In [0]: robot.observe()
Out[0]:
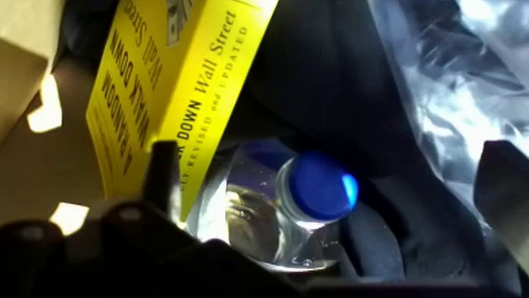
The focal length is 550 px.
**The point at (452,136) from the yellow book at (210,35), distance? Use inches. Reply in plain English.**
My estimate is 4.2 inches.

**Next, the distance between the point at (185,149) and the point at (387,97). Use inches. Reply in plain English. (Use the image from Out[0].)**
It's about 3.7 inches.

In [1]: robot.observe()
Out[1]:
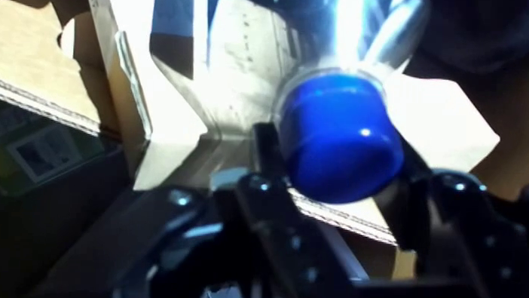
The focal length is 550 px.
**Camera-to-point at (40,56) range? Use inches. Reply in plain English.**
The point at (40,56) sits about 8.4 inches away.

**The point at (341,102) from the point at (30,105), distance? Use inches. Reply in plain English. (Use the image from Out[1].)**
4.4 inches

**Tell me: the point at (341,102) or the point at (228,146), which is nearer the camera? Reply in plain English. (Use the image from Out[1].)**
The point at (341,102), it seems.

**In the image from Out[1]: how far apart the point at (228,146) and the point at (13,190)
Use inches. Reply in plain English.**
Approximately 12.7 inches.

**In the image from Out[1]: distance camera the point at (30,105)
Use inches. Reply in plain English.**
It's about 7.4 inches away.

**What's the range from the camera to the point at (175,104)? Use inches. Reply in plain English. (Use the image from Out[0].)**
The point at (175,104) sits about 9.6 inches away.

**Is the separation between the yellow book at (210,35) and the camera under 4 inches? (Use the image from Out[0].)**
No.

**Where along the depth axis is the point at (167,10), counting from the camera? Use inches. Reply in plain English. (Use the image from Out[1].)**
The point at (167,10) sits about 8.7 inches away.

